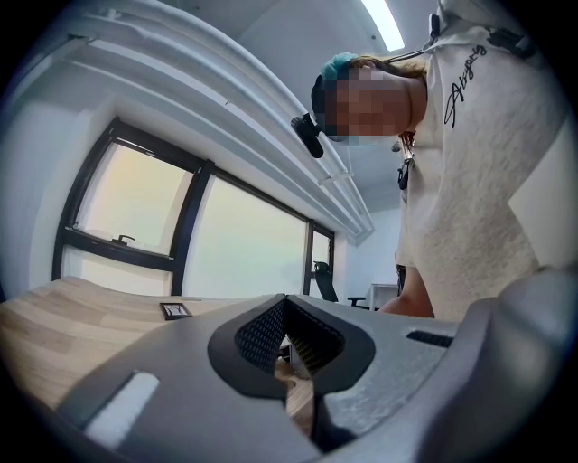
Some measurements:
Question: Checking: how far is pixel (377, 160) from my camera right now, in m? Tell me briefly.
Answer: Depth: 2.53 metres.

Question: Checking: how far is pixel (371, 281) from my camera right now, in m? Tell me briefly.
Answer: Depth: 2.78 metres.

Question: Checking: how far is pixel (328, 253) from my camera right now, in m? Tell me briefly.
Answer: Depth: 2.70 metres.

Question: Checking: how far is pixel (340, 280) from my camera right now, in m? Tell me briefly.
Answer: Depth: 2.49 metres.

